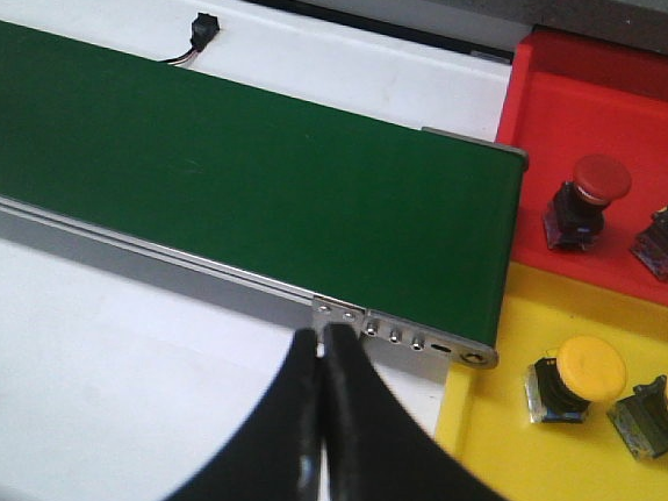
[request] distance left right from fingers to the yellow button located at <591, 367>?
[1] right 14.4 cm [2] left 14.4 cm
[reply] 1
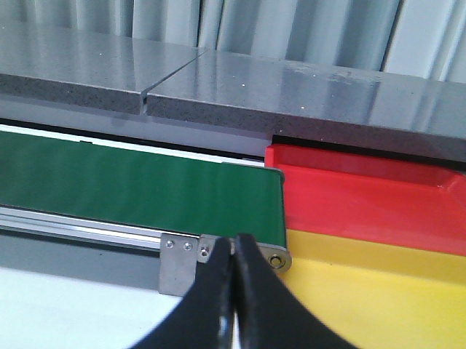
[request] distance left right from fingers to the yellow tray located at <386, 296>?
[1] right 15.1 cm [2] left 15.1 cm
[reply] 1
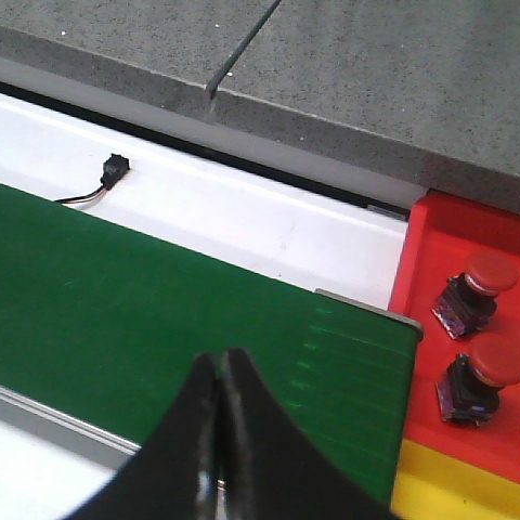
[request] distance left right from fingers to the red button located at <498, 362>?
[1] left 17.7 cm [2] right 17.7 cm
[reply] 2
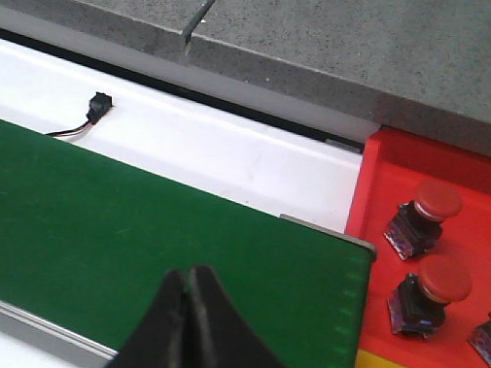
[request] distance left right from fingers to the red button located at <442, 276>?
[1] left 18.2 cm [2] right 18.2 cm
[reply] 2
